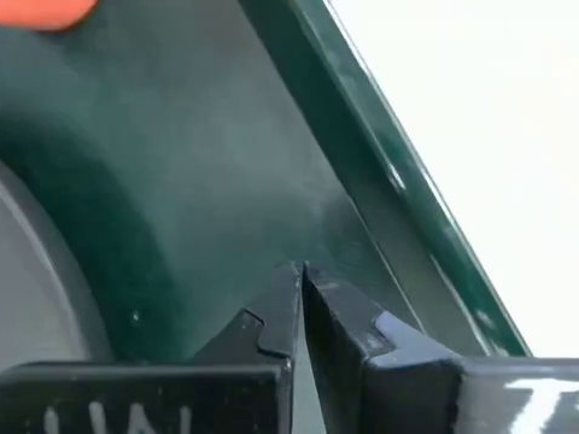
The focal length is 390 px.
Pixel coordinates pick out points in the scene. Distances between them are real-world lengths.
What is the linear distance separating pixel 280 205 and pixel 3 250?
105 millimetres

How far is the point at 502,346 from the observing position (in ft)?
0.359

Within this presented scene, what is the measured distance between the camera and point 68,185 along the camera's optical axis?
0.142 meters

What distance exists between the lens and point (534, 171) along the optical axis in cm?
11.6

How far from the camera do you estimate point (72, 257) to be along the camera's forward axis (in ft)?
0.450

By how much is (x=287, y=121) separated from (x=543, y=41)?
7.7 cm

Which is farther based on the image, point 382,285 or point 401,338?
point 382,285

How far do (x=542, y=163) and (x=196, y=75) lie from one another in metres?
0.111

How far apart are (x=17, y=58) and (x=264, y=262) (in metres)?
0.122

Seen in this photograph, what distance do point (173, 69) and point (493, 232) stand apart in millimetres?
116

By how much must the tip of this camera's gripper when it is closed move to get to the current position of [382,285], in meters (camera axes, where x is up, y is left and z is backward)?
(-0.002, -0.024, -0.013)

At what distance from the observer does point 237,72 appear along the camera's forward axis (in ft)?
0.424

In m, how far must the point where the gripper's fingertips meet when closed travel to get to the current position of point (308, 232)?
0.024

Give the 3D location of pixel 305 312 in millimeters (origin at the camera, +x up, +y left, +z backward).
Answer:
(-23, -4, -95)

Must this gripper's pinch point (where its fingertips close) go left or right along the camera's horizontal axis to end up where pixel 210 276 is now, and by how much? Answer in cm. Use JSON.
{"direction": "left", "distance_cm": 3.2}

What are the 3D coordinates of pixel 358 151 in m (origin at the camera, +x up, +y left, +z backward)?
(0.020, -0.021, -0.118)

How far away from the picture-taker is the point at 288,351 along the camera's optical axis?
6.1cm

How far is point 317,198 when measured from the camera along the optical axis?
128mm

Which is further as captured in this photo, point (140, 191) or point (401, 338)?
point (140, 191)

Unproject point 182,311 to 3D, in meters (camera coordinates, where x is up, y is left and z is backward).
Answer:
(-0.034, 0.038, -0.138)

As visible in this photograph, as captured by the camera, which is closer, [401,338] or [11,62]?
[401,338]

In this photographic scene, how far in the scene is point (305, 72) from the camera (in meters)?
0.122

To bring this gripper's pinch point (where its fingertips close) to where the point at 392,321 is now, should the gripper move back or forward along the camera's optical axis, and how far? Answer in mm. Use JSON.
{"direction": "back", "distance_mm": 38}

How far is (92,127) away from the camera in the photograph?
0.140 m
